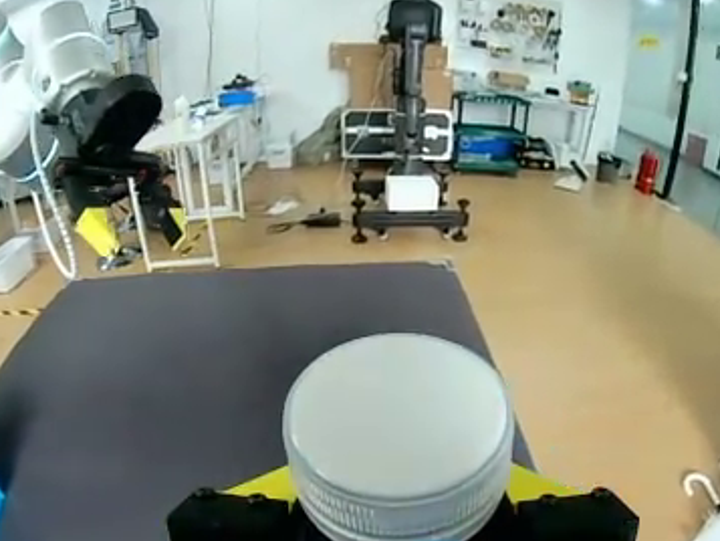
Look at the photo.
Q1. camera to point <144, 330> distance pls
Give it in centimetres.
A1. 53.0 centimetres.

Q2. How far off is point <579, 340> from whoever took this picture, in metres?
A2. 1.659 metres.

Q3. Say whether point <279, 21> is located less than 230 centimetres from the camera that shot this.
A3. No.

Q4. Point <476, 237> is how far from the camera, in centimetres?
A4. 254.4 centimetres.

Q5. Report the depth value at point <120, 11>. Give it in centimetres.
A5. 291.2 centimetres.

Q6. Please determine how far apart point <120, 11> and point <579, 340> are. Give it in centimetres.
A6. 437.7 centimetres.

